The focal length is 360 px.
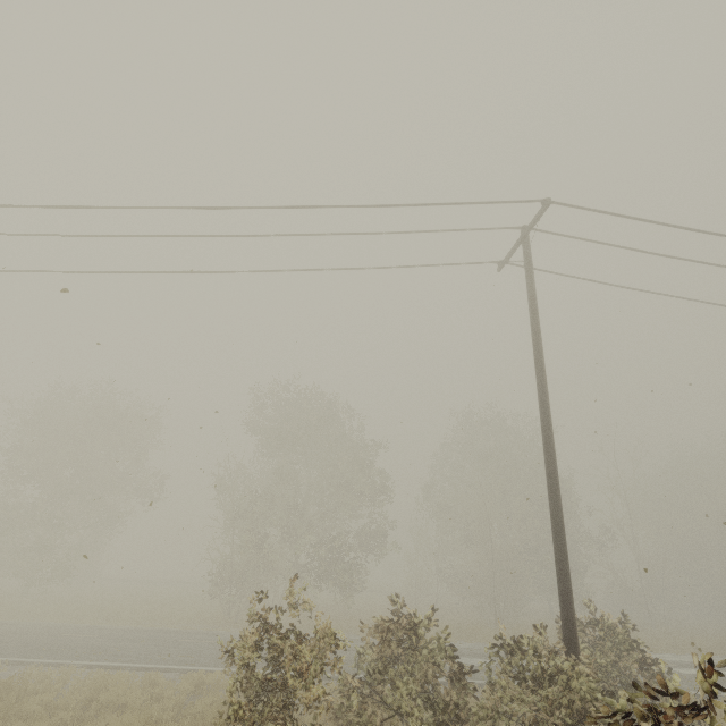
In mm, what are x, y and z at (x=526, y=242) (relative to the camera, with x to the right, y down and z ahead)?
(4586, -3380, 10156)

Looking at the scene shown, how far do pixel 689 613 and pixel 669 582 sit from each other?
6917 mm

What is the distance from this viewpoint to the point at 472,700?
10.6 metres

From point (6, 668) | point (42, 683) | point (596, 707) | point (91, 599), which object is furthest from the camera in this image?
point (91, 599)

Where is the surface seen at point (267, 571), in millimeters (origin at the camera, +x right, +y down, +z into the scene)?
(-6090, 13225, 23062)

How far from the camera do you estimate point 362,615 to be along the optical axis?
86.1ft

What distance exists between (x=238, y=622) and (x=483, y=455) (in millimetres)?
21310

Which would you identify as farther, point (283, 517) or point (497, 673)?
point (283, 517)

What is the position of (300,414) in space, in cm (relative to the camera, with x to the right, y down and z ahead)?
(-461, 378, 2659)

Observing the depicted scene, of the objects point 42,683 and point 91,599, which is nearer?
point 42,683

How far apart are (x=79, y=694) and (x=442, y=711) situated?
10084 millimetres

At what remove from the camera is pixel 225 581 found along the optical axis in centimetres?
2270

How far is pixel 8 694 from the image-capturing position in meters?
8.89

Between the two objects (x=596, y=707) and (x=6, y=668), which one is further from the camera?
(x=6, y=668)

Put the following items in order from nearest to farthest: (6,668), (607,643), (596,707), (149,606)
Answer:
(596,707) → (607,643) → (6,668) → (149,606)

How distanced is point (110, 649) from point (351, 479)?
15783 millimetres

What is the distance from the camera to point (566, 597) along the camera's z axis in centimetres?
725

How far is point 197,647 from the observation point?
14602mm

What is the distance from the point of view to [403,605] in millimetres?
7805

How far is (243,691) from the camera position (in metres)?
5.03

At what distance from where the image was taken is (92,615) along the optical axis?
20781 mm
